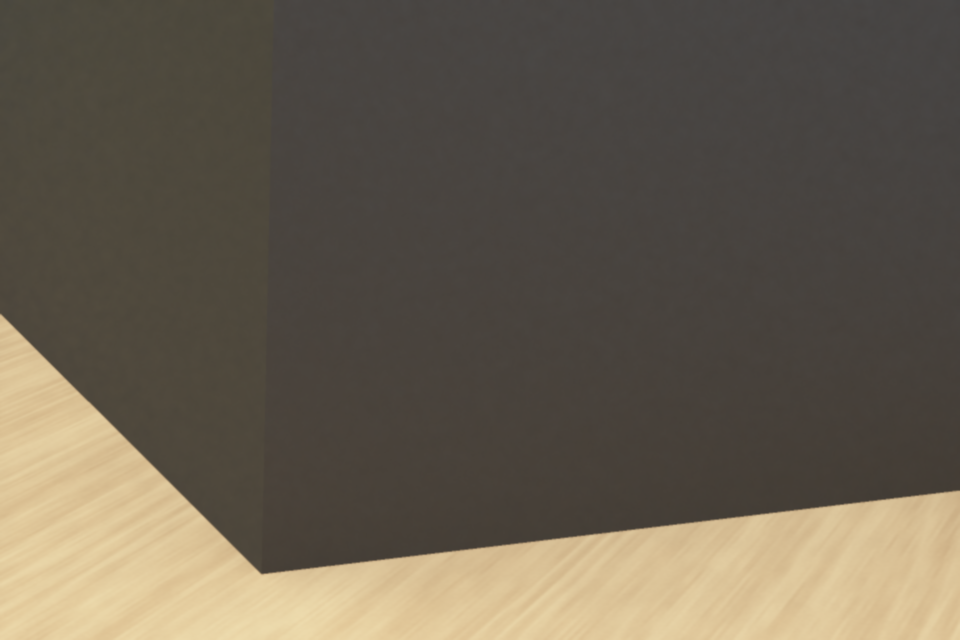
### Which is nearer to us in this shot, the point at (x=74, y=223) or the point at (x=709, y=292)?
the point at (x=709, y=292)

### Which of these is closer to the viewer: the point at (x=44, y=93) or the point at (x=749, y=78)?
the point at (x=749, y=78)

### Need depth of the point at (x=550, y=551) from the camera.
approximately 37.2 cm

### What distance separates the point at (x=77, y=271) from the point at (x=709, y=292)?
approximately 13.6 cm

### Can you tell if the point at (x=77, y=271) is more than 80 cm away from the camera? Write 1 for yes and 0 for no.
0

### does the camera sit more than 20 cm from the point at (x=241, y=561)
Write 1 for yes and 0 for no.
1

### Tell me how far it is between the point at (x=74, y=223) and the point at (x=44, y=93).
approximately 3.2 cm

